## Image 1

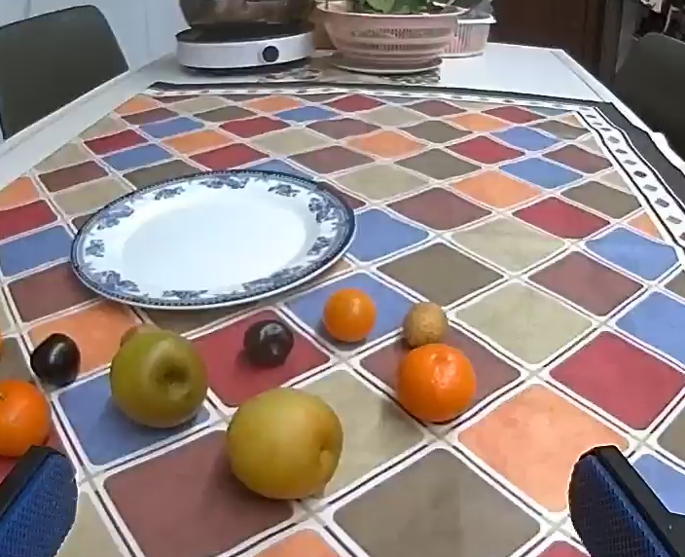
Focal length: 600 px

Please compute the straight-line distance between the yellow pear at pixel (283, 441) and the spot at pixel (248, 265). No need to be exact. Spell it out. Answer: eight inches
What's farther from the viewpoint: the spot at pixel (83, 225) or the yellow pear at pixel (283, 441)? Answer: the spot at pixel (83, 225)
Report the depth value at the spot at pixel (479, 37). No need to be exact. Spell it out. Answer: forty-three inches
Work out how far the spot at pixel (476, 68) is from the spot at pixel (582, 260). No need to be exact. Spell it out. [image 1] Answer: twenty-six inches
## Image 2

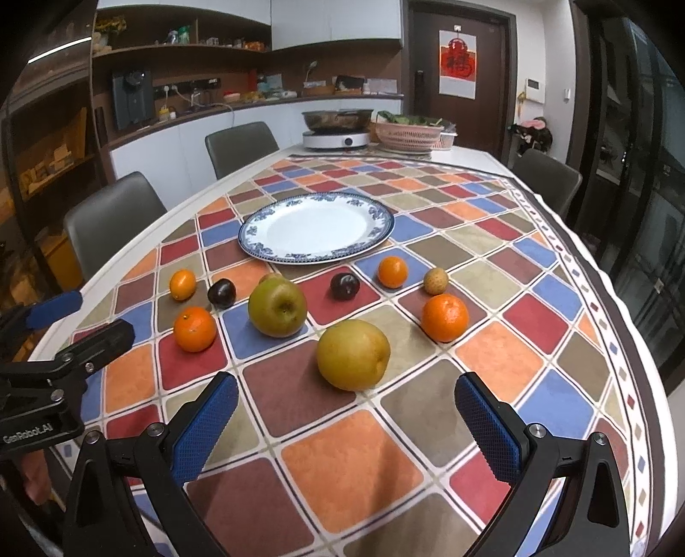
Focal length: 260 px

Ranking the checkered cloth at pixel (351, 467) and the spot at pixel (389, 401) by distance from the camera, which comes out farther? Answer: the spot at pixel (389, 401)
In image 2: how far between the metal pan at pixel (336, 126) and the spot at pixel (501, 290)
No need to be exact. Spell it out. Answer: thirty inches
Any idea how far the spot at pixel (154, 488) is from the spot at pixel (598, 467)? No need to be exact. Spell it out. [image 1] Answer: eight inches
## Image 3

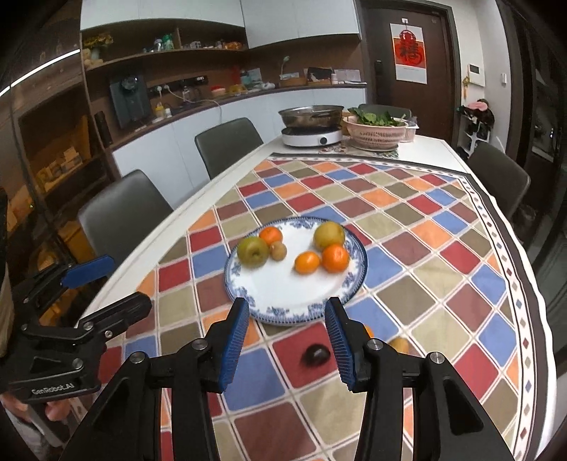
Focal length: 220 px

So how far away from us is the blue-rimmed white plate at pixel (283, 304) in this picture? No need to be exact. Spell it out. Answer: eleven inches
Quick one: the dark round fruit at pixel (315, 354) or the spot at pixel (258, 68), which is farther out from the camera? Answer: the spot at pixel (258, 68)
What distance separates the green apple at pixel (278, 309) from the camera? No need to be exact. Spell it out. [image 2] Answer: eight inches
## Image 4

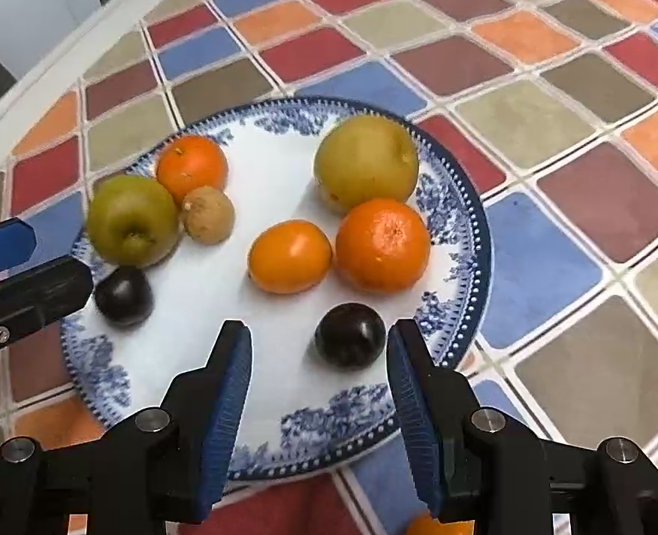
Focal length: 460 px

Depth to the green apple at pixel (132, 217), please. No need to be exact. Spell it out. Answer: eight inches
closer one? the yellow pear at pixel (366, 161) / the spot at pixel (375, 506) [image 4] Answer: the spot at pixel (375, 506)
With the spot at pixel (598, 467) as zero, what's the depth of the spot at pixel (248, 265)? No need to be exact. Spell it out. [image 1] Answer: thirteen inches
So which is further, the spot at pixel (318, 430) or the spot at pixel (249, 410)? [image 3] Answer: the spot at pixel (249, 410)
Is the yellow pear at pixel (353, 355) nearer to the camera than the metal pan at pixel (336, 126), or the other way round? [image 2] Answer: the yellow pear
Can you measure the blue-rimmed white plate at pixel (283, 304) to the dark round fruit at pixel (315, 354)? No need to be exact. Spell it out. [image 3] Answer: three inches
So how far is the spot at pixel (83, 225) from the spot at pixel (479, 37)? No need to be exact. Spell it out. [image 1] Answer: thirty-five inches
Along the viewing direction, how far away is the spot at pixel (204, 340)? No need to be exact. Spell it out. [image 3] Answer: three inches
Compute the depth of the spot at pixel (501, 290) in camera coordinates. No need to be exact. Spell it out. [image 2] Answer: ten inches
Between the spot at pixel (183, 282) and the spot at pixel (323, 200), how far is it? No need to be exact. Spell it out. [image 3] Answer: thirteen inches
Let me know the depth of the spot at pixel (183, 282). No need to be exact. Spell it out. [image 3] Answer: thirteen inches
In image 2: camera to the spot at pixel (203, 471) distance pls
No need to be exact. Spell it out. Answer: five inches
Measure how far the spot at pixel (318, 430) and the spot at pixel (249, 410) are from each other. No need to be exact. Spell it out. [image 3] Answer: three inches
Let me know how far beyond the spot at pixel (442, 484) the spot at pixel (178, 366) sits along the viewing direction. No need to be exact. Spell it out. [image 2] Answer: three inches
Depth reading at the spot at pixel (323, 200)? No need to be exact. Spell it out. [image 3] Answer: eighteen inches
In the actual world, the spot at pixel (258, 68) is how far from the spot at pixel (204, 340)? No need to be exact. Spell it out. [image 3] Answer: ninety-eight inches
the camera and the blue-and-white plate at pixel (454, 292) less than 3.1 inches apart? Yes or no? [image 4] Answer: no
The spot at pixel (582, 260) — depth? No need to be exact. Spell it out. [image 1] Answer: seventeen inches
